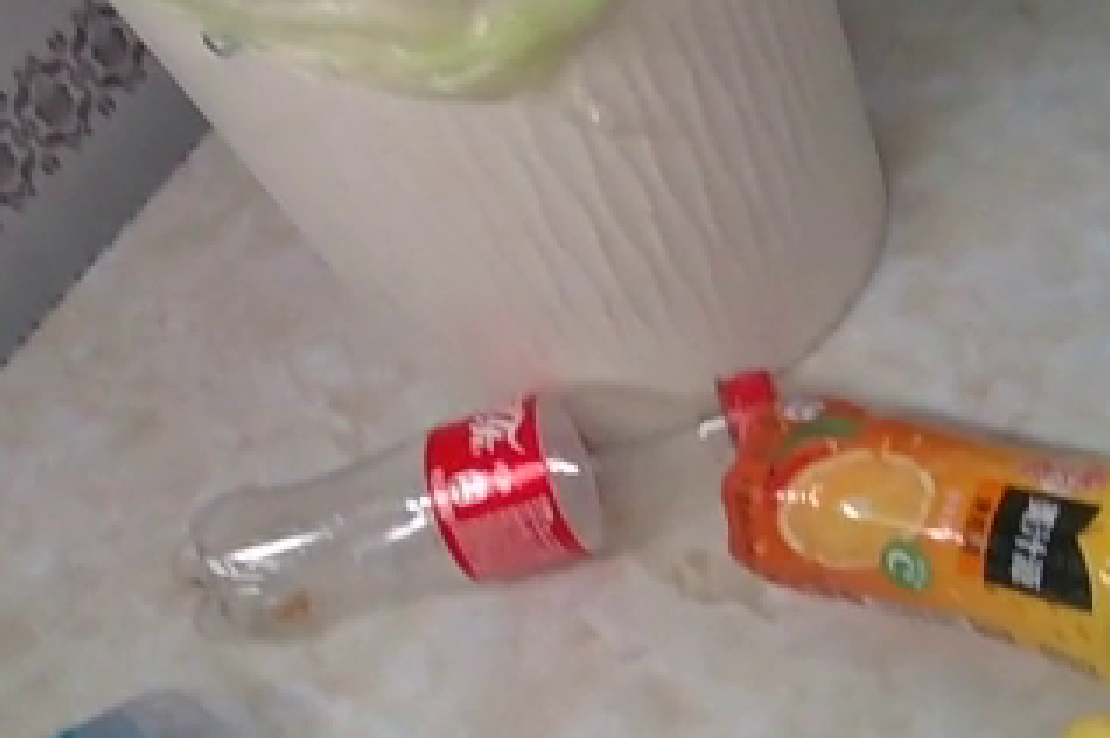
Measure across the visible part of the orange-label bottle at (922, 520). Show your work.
True size ~ 5.3 cm
Edges: (903, 602), (945, 429)
Size in pixels = sqrt((945 - 903)**2 + (602 - 429)**2) = 178 px
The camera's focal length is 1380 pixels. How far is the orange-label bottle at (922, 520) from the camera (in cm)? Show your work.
Distance from the camera = focal length * true size / size in pixels = 1380 * 5.3 / 178 = 41.1 cm
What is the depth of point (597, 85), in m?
0.43
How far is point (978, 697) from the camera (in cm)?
40.9
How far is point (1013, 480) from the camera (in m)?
0.39
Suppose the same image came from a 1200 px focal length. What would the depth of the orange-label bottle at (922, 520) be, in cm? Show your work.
Distance from the camera = focal length * true size / size in pixels = 1200 * 5.3 / 178 = 35.7 cm
